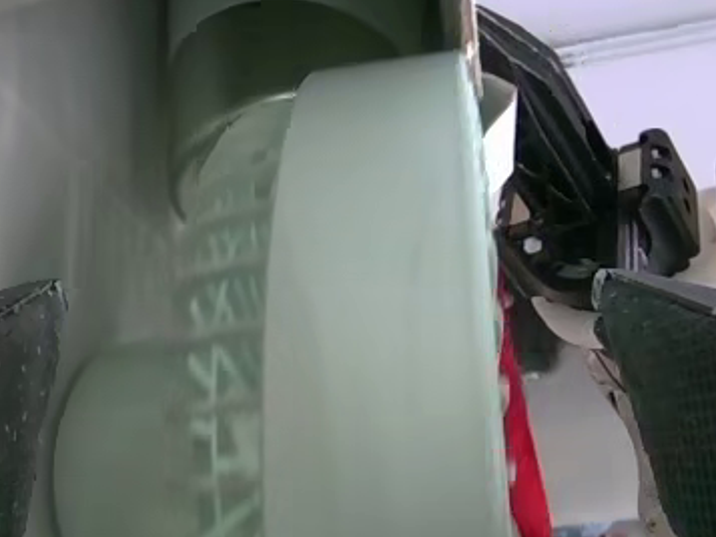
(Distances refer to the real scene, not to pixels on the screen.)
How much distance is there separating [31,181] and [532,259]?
18.0cm

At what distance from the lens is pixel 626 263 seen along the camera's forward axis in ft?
0.797

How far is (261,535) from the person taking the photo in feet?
0.254

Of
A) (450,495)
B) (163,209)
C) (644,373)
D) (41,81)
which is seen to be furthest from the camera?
(163,209)

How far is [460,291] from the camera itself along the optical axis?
0.263 feet

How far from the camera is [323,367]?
3.05 inches

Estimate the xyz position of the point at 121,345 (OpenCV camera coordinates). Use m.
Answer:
(-0.050, 0.016, 0.164)

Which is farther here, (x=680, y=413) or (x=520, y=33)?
(x=520, y=33)

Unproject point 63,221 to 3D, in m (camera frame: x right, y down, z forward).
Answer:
(-0.058, -0.009, 0.150)

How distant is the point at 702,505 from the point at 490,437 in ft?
0.083

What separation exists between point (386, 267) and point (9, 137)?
3.42 inches

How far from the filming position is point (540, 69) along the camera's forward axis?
0.788ft

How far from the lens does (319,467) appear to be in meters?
0.075

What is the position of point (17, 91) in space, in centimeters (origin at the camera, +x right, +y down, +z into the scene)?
(-6.2, -3.2, 13.8)

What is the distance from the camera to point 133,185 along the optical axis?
0.180m

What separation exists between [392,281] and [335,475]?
0.065 feet

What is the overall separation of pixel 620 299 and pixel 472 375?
3.5 centimetres

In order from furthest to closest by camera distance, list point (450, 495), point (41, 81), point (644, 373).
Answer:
point (41, 81)
point (644, 373)
point (450, 495)

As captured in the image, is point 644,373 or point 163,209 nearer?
point 644,373

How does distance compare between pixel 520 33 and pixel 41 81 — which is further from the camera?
pixel 520 33

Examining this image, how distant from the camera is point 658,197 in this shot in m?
0.245

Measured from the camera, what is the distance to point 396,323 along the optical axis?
7.9 centimetres

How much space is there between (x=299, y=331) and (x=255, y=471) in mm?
16
